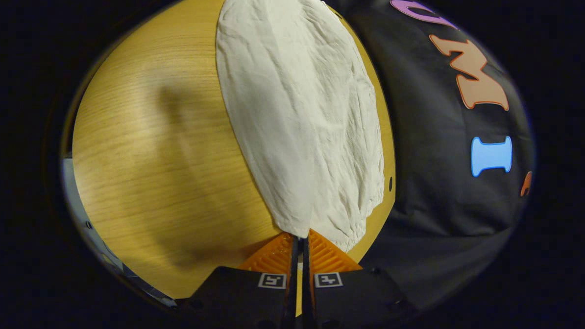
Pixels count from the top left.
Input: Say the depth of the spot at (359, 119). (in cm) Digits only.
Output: 17.8
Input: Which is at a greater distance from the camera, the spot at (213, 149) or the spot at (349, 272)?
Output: spot at (213, 149)
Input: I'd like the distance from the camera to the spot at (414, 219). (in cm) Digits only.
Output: 53.8
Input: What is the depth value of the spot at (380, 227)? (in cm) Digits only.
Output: 40.2
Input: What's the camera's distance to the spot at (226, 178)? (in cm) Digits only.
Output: 9.1
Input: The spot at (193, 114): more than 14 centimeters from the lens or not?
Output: nope
